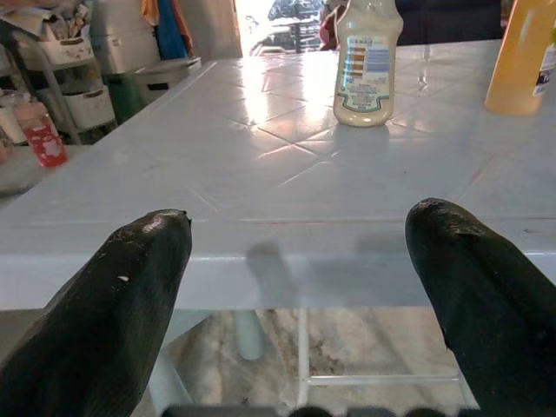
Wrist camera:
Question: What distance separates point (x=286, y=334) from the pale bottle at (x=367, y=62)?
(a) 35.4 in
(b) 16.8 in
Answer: (a) 35.4 in

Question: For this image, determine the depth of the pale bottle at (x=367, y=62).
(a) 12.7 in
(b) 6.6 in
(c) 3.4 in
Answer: (a) 12.7 in

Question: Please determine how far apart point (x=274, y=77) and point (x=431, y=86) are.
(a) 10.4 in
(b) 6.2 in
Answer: (a) 10.4 in

